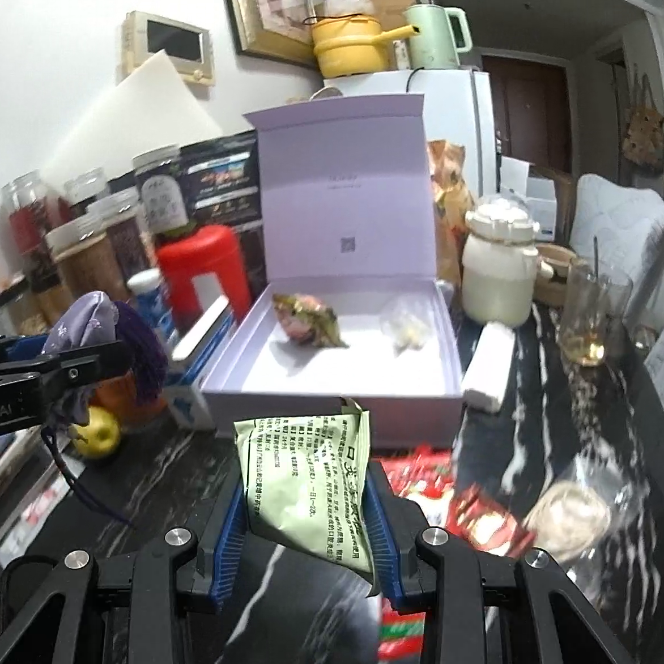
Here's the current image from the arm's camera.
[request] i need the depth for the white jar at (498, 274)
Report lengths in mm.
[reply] It's about 343 millimetres away.
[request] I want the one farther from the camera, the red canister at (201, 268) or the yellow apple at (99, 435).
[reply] The red canister sits farther back.
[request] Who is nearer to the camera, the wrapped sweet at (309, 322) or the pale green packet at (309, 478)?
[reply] The pale green packet is nearer.
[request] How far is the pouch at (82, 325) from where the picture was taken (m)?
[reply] The depth is 0.148 metres.
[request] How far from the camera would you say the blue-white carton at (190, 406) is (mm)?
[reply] I'd estimate 320 millimetres.
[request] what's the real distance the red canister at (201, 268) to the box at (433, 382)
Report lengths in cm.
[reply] That's roughly 27.5 centimetres.
